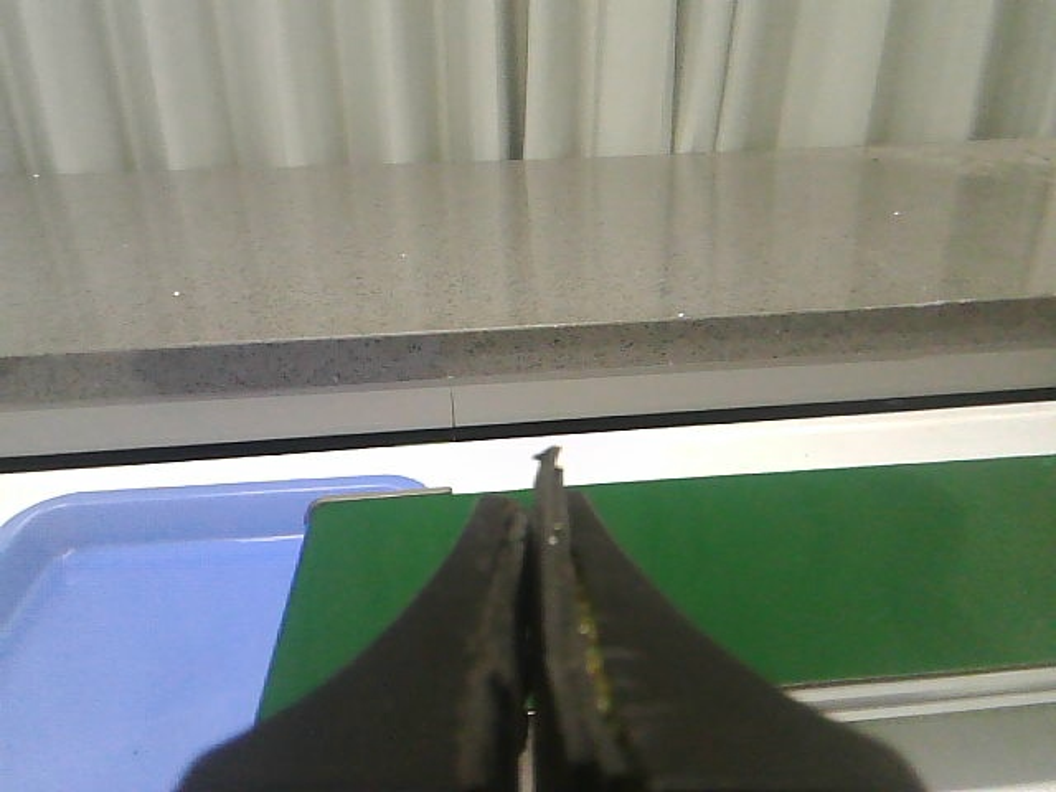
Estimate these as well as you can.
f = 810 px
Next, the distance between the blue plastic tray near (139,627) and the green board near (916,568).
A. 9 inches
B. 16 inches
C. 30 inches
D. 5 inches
B
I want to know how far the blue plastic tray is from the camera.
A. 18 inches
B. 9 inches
A
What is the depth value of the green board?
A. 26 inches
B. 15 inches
B
